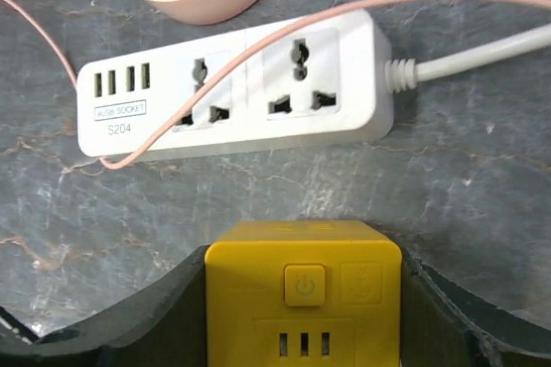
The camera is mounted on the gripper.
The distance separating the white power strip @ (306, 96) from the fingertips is 6.6 centimeters.
